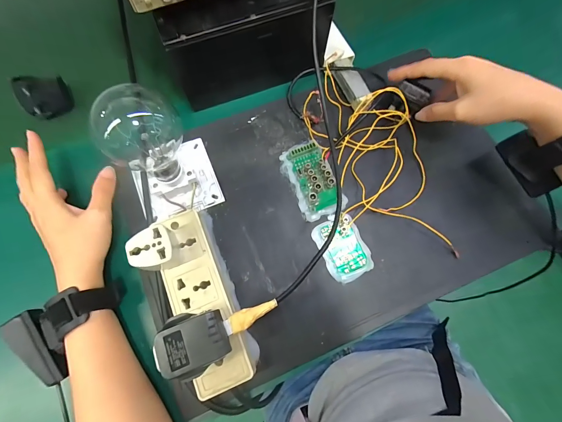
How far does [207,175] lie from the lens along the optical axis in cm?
33.9

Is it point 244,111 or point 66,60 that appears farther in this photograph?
point 66,60

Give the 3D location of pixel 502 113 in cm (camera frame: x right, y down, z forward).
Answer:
(20.3, -9.0, 26.7)

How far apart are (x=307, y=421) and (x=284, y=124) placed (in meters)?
0.394

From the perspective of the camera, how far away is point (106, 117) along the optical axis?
0.217 m

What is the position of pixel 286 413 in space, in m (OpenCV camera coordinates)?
(0.008, 0.290, 0.416)

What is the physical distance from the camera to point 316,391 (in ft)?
1.299

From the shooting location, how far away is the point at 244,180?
0.342 meters

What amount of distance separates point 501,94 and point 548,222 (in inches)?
6.28

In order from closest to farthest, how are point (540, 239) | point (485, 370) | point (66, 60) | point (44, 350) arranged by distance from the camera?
point (44, 350)
point (540, 239)
point (66, 60)
point (485, 370)

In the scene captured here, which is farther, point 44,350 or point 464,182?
point 464,182

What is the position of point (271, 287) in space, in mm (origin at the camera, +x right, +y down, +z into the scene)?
(-11, 81, 306)

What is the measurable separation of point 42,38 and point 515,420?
1.570 m

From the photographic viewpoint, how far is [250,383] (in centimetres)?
28.0

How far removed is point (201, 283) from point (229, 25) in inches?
9.90

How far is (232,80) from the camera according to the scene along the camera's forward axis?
14.43 inches

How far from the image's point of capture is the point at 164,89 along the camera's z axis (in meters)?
0.380

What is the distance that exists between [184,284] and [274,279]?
0.297 feet

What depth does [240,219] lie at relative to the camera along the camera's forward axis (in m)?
0.327

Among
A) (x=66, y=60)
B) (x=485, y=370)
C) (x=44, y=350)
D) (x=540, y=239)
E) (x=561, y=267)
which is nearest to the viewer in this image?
(x=44, y=350)

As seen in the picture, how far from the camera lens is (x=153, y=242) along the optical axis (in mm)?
260

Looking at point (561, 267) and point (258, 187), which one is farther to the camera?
point (561, 267)

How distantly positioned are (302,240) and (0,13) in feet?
2.358
